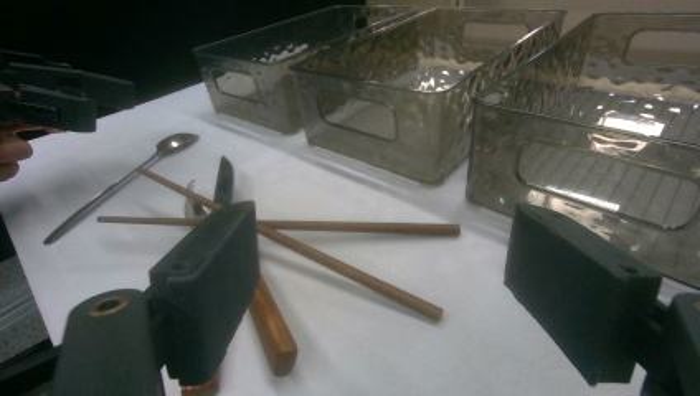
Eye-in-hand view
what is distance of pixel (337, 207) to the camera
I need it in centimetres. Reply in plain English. I'd estimate 27.3 centimetres.
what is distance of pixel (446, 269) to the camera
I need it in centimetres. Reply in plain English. I'd estimate 21.3 centimetres.
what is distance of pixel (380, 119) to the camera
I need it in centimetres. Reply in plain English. I'd estimate 30.0 centimetres.
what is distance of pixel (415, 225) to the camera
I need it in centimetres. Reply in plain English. I'd estimate 24.0 centimetres.
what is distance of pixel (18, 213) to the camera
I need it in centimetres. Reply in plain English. I'd estimate 31.5 centimetres.
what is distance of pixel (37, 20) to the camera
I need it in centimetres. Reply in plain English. I'd estimate 48.6 centimetres.
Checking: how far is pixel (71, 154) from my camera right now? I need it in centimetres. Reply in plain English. Looks like 40.2 centimetres.
